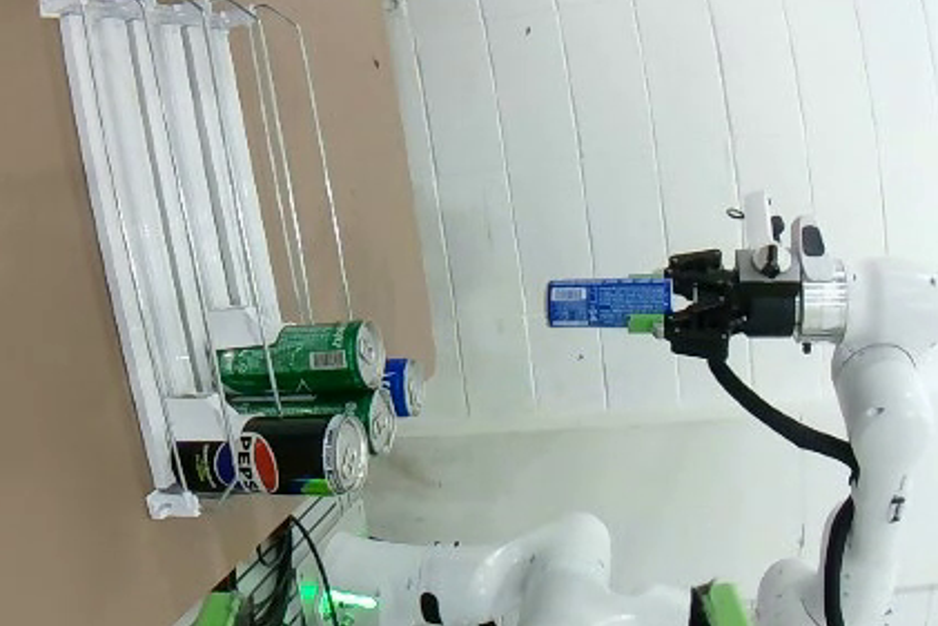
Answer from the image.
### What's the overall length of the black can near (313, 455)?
Around 5 in, longest side.

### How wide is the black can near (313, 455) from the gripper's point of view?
Around 2 in across.

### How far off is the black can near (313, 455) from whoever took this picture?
That's 21 in.

